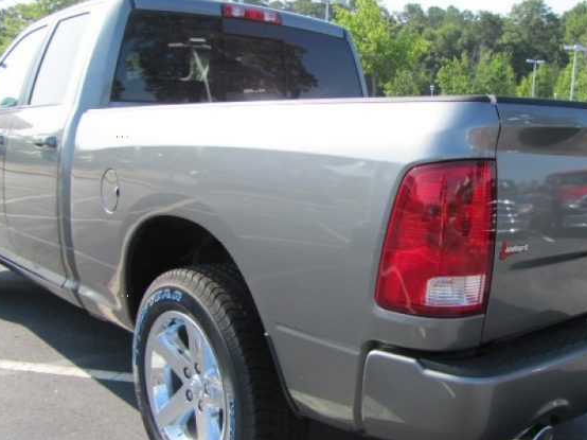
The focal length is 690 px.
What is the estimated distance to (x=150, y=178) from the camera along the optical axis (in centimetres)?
274

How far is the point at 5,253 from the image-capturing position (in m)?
4.28

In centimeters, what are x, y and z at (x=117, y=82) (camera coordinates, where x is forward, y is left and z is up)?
(351, 88, 69)

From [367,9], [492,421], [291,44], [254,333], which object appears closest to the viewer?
[492,421]

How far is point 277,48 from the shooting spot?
4067 millimetres

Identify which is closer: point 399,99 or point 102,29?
point 399,99

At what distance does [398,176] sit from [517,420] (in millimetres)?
762

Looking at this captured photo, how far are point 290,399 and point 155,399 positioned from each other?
32.4 inches

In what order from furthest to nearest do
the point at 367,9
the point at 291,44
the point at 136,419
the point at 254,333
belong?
the point at 367,9 > the point at 291,44 > the point at 136,419 > the point at 254,333

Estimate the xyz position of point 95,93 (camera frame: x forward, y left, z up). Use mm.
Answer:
(3444, 965, 616)

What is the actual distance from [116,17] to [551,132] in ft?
7.81

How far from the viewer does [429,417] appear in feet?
6.07

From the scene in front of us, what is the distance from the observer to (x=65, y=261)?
351 cm

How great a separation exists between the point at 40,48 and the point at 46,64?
7.8 inches

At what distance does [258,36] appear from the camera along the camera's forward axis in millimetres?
4006

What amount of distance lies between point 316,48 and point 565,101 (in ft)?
7.70

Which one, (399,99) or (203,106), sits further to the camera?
(203,106)

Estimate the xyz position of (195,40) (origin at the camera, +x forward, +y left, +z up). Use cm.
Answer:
(381, 53, 97)

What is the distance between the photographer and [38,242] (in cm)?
378

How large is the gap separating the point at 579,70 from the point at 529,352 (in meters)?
52.3

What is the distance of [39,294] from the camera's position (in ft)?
18.6

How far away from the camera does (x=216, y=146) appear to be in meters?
2.44

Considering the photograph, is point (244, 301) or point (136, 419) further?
point (136, 419)
